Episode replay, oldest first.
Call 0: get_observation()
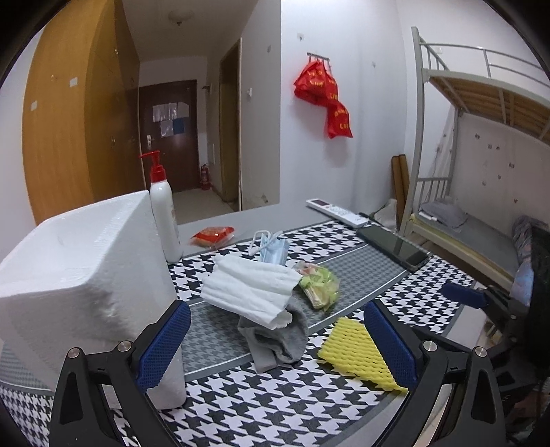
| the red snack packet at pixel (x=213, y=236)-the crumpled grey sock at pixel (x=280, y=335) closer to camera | The crumpled grey sock. |
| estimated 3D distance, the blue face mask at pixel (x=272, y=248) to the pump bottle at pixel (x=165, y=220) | 19.7 cm. |
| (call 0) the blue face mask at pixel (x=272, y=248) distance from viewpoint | 25.4 cm. |
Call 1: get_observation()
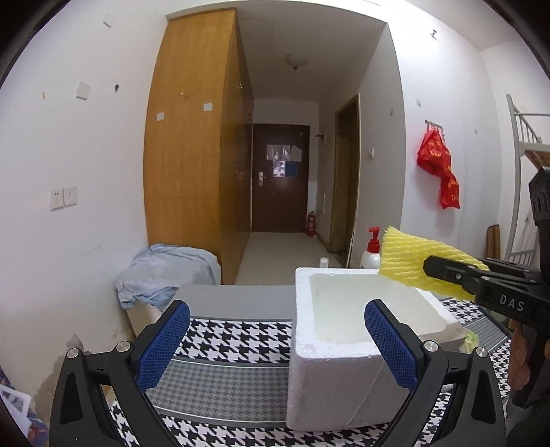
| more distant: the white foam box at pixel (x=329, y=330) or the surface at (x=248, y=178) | The surface at (x=248, y=178). |
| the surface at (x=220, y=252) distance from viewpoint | 146.1 cm. |
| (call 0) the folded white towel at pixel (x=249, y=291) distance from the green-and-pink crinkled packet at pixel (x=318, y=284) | 10.5 cm. |
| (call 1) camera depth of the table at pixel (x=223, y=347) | 34.2 cm. |
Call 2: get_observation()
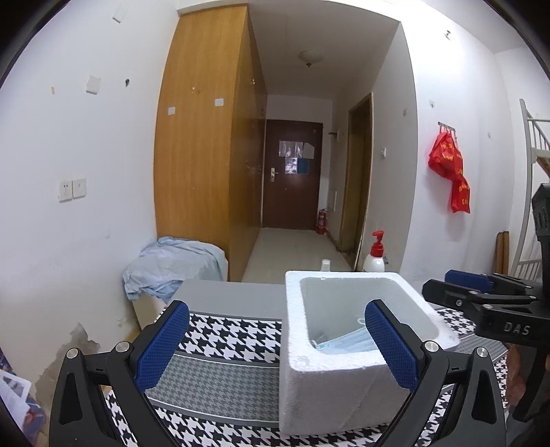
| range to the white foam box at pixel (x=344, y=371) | 13.3 cm. |
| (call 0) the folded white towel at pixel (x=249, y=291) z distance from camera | 20.4 cm. |
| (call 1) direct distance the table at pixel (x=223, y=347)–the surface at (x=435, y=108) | 197.3 cm. |
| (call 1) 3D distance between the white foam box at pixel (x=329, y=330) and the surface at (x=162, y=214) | 141.7 cm. |
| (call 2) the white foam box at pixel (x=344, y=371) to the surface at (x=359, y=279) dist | 16.7 cm. |
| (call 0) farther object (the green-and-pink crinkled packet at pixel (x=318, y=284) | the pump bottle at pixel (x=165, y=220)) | The pump bottle. |
